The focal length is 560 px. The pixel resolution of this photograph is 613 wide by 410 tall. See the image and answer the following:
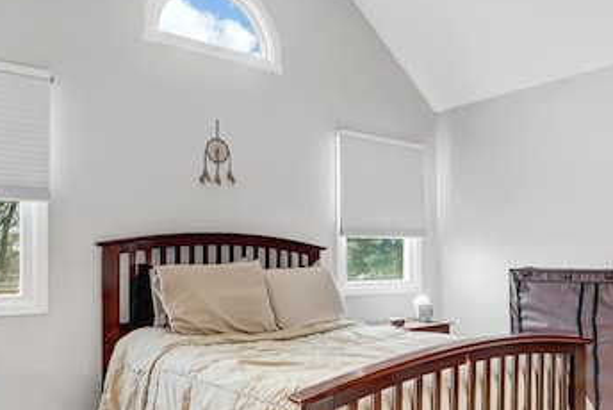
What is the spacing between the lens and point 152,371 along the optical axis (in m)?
2.65

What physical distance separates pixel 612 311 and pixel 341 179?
2198 mm

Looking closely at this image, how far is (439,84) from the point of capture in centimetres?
490

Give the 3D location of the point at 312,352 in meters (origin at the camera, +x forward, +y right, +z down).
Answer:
(2.65, 0.04, 0.71)

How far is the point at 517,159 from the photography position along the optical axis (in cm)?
439

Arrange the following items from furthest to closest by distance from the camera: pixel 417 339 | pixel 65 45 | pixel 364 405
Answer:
1. pixel 65 45
2. pixel 417 339
3. pixel 364 405

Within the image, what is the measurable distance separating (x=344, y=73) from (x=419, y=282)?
6.24ft

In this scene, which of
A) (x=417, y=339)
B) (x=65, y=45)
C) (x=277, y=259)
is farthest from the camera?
(x=277, y=259)

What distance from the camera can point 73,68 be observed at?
342cm

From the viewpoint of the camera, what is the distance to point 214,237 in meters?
3.75

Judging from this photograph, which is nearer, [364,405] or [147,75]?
[364,405]

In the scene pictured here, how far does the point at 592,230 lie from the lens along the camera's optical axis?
3815 mm

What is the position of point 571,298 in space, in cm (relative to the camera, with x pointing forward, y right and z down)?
(352, 178, 63)

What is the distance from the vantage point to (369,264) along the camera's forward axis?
15.6 feet

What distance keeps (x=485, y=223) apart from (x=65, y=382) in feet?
10.8

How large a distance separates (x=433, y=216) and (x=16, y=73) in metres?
3.34

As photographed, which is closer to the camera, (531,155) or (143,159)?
(143,159)

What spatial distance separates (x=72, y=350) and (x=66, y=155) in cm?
109

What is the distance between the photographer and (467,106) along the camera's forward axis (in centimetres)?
485

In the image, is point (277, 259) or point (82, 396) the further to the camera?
point (277, 259)

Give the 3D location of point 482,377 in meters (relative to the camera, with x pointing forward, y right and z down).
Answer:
(2.05, 0.68, 0.66)

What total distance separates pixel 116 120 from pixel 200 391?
6.37 feet

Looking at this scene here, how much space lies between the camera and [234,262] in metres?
3.68
